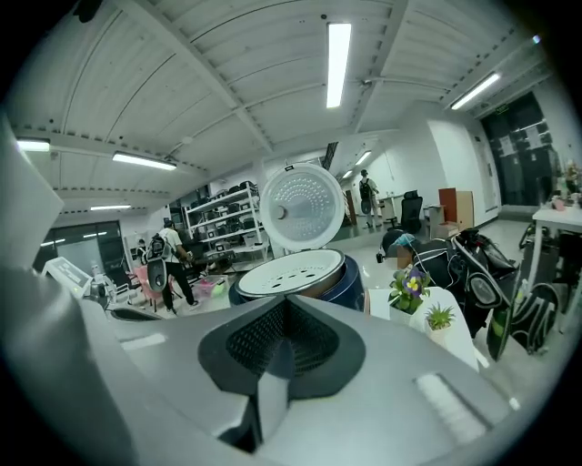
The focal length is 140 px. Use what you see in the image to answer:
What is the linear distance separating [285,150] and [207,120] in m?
1.787

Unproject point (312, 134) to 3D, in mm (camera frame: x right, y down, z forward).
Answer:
(562, -2195, 2802)

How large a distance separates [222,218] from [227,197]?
532 mm

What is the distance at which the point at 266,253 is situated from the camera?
116.06 inches

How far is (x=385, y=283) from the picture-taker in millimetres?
1484

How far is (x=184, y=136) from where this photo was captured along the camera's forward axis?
1.765 metres

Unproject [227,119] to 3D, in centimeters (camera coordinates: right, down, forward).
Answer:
(-99.1, -179.3, 180.1)

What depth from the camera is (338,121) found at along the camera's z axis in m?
2.413

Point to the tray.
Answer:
(292, 268)

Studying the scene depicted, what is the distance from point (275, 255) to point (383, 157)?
4.260 m

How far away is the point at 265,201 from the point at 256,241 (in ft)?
8.194

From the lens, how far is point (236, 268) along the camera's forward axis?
3053 mm

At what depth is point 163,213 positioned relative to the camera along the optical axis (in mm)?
4852

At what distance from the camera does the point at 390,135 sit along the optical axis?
2.724 m

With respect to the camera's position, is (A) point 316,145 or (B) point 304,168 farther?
(A) point 316,145

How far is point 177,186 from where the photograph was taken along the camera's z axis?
358.4 cm

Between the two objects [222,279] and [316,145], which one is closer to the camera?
[222,279]

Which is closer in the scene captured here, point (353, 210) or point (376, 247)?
point (376, 247)
